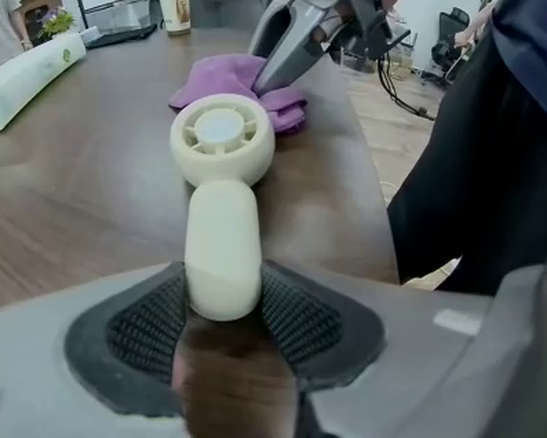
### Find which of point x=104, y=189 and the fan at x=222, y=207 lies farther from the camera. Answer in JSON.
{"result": "point x=104, y=189"}

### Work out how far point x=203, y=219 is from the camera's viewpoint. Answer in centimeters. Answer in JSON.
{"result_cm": 10.3}

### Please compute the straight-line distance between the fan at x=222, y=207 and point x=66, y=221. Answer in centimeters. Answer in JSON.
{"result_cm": 12.8}

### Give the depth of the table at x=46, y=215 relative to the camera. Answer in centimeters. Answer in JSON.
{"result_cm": 10.9}

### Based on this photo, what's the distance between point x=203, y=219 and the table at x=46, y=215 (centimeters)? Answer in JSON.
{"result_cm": 14.3}

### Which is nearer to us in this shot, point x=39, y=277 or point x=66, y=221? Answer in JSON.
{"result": "point x=39, y=277"}

